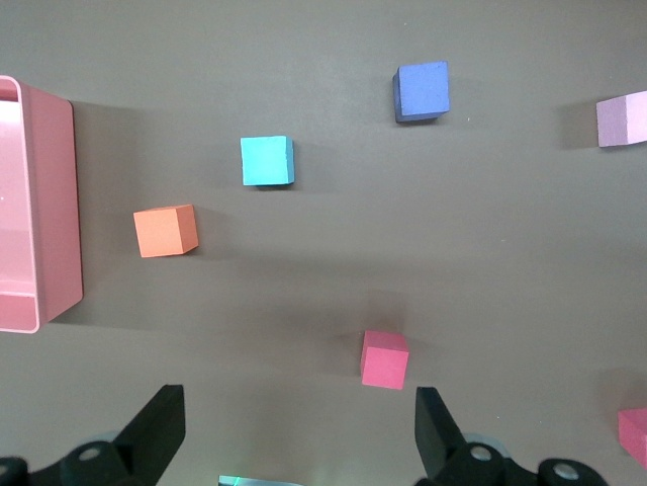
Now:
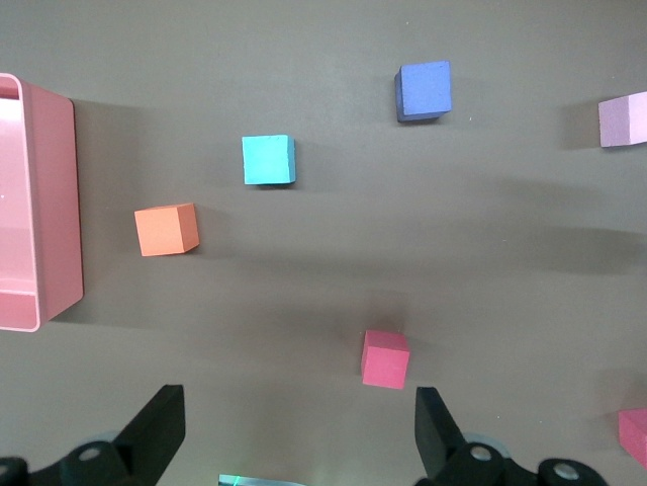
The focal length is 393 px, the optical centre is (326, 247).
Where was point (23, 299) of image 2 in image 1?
[23, 300]
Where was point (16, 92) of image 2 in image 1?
[15, 94]
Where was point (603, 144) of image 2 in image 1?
[601, 144]
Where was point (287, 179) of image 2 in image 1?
[286, 180]
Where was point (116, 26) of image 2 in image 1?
[115, 28]
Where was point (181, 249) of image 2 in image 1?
[180, 250]
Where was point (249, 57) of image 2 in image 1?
[247, 58]
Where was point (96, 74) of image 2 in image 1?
[95, 76]
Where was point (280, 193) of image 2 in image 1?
[279, 194]
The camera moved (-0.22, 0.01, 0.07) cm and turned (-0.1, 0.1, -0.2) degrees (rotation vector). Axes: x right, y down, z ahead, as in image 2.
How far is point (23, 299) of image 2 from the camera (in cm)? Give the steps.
In image 1: (23, 300)
Lens distortion: small
Corrected for the turn = (23, 300) rotated by (0.1, -0.1, 0.2) degrees = (22, 298)
Parallax in x = 22 − 23 = -1 px, too small to triangulate
Depth ≈ 59.9 cm
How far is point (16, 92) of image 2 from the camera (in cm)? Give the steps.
In image 1: (15, 94)
Lens distortion: small
Corrected for the turn = (15, 94) rotated by (0.1, -0.1, 0.2) degrees = (14, 92)
Parallax in x = 14 − 16 = -2 px, too small to triangulate
Depth ≈ 52.6 cm
